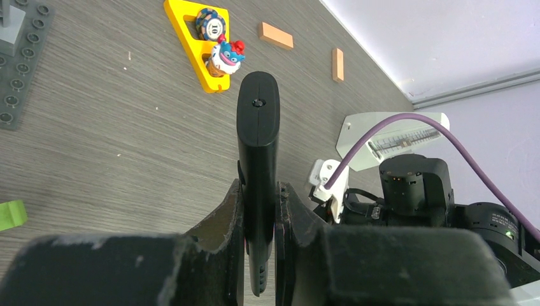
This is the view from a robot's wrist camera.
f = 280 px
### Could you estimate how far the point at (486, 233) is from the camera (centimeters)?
27.1 centimeters.

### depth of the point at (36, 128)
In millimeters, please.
255 millimeters.

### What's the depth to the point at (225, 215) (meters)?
0.096 meters.

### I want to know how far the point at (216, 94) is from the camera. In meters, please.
0.399 meters.

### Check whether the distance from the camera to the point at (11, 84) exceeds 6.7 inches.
Yep.

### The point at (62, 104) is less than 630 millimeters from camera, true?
Yep.

